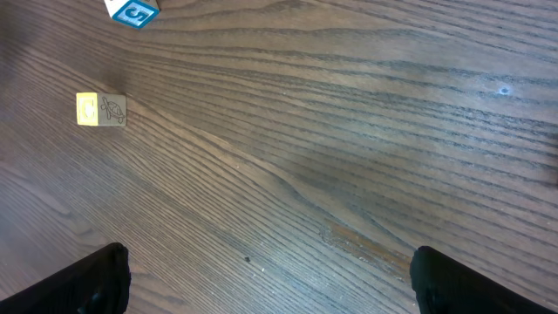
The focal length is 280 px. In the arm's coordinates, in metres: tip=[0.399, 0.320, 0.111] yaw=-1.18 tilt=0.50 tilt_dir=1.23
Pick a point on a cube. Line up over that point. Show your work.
Cube: at (101, 107)
Going straight down, the gripper lands at: (338, 189)
Error right in the image ≈ -0.212 m
Error up in the image ≈ 0.060 m
Image right, in the arm's axes = (cos(yaw), sin(yaw)) = (cos(-1.18), sin(-1.18)) = (0.381, -0.925)
Image up, in the arm's axes = (-sin(yaw), cos(yaw)) = (0.925, 0.381)
Move = error right · image right + error up · image up = -0.212 · (0.381, -0.925) + 0.060 · (0.925, 0.381) = (-0.025, 0.219) m
Target = tip + move = (0.399, 0.320) + (-0.025, 0.219) = (0.374, 0.539) m
Distance to move = √((-0.025)² + 0.219²) = 0.220 m
Already lined up (within 0.02 m)? 0.220 ≥ 0.02, so no
